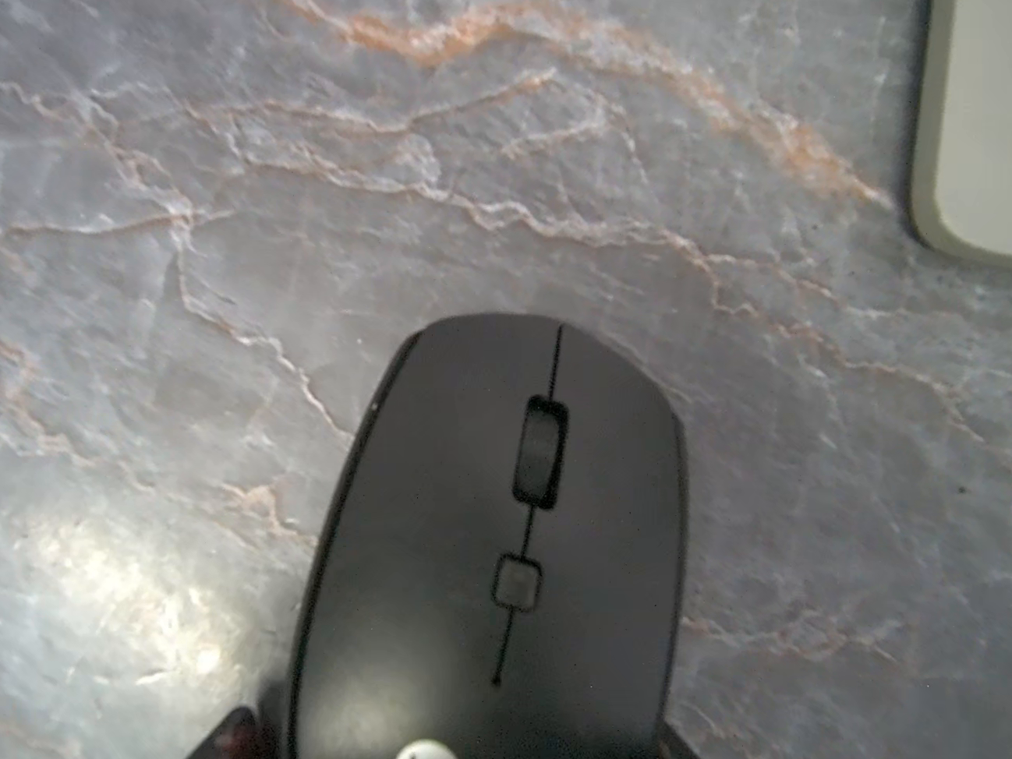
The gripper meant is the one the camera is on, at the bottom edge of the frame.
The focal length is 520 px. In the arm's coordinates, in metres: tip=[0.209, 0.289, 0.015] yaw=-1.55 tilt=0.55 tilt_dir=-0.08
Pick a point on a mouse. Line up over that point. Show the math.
Mouse: at (488, 633)
Spot straight below the gripper: (440, 742)
Gap right in the image ≈ 0.006 m
Gap up in the image ≈ 0.022 m
Image right, in the arm's axes = (cos(yaw), sin(yaw)) = (cos(-1.55), sin(-1.55)) = (0.021, -1.000)
Image up, in the arm's axes = (-sin(yaw), cos(yaw)) = (1.000, 0.021)
Move = gap right * image right + gap up * image up = 0.006 * (0.021, -1.000) + 0.022 * (1.000, 0.021) = (0.022, -0.006) m
Goal = tip + move = (0.209, 0.289) + (0.022, -0.006) = (0.231, 0.283) m
Length of the move = sqrt(0.022^2 + (-0.006)^2) = 0.023 m
Lined up before the move (within 0.02 m)? 0.023 >= 0.02, so no
